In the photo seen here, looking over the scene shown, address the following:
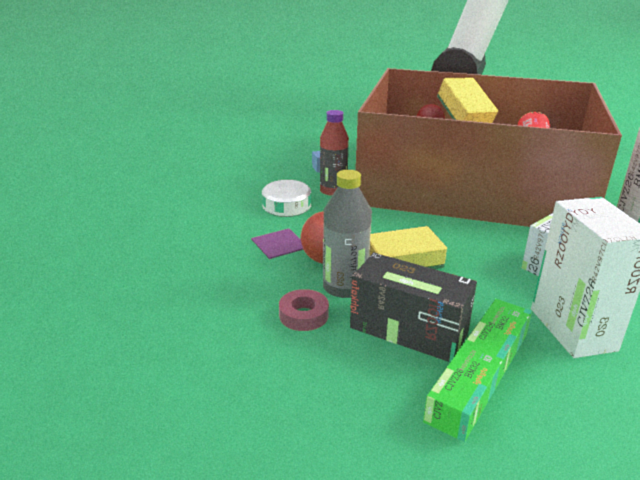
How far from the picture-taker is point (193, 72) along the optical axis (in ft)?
6.00

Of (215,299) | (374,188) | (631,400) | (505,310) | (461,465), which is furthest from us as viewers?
(374,188)

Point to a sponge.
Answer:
(411,246)

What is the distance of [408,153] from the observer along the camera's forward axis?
38.17 inches

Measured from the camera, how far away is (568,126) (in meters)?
1.17

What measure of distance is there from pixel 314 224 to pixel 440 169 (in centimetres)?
26.2

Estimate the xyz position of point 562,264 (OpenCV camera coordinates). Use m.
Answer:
(0.289, 0.029, 0.699)

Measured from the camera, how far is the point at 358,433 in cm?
59.7

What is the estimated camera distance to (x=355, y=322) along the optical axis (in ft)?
2.41

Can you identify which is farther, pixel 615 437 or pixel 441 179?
pixel 441 179

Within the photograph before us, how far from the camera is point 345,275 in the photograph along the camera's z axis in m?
0.78

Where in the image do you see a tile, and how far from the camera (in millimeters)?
(278, 243), 919 millimeters

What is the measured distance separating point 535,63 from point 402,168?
1.23 meters

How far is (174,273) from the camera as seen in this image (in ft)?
2.79

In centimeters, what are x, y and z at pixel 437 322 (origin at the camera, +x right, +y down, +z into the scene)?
(13.5, 9.4, 67.1)

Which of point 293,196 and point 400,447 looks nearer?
point 400,447

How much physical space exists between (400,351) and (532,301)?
0.22 metres

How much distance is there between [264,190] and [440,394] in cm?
53.1

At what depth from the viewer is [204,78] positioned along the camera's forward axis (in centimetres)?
177.0
